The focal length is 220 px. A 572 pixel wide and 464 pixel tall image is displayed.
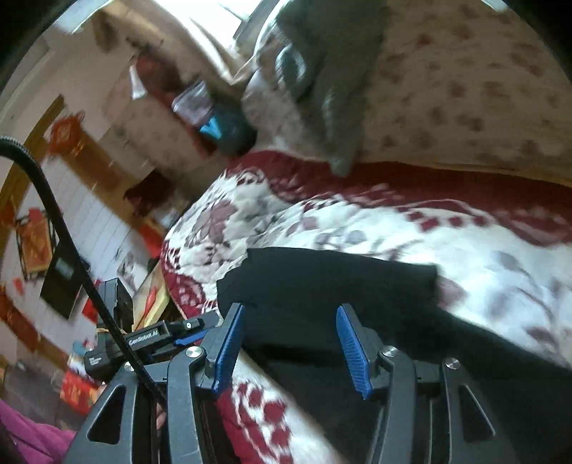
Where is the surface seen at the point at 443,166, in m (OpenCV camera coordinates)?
(0.249, -0.138, 0.269)

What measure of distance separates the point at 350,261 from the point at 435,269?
8.9 centimetres

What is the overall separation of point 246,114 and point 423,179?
2.530ft

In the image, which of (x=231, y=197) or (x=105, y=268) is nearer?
(x=231, y=197)

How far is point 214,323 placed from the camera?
23.9 centimetres

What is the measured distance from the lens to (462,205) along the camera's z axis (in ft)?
0.68

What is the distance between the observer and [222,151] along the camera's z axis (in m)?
1.05

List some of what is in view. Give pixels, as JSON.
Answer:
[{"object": "pink sleeve", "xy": [32, 439]}]

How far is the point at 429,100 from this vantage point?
23.0 cm

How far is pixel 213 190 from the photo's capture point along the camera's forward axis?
707 millimetres

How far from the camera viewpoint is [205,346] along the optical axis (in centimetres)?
8.3

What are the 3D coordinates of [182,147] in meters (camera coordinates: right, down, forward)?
(-0.727, -0.725, 1.269)

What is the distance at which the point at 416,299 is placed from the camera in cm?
15.5

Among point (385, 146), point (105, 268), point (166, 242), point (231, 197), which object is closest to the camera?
point (385, 146)

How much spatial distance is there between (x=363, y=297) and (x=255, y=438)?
0.19 meters

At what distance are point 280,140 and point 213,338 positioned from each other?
0.67m

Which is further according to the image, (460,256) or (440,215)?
(440,215)

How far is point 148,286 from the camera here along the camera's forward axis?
1.09m
